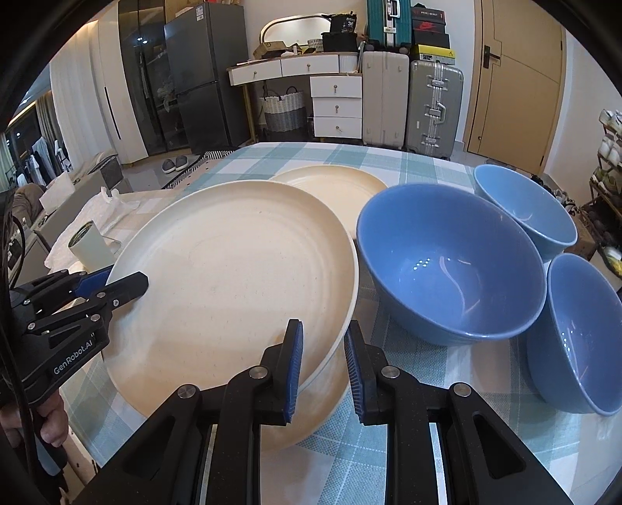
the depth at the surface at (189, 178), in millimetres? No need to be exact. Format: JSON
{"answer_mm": 1683}
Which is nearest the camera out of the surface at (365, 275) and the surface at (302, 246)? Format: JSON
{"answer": "surface at (302, 246)"}
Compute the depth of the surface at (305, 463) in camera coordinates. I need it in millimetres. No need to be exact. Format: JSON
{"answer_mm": 146}
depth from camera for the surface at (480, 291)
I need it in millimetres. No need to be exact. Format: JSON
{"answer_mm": 223}
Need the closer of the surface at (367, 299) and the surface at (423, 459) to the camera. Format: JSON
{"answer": "surface at (423, 459)"}
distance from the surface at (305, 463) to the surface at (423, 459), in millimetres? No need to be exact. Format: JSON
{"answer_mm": 158}
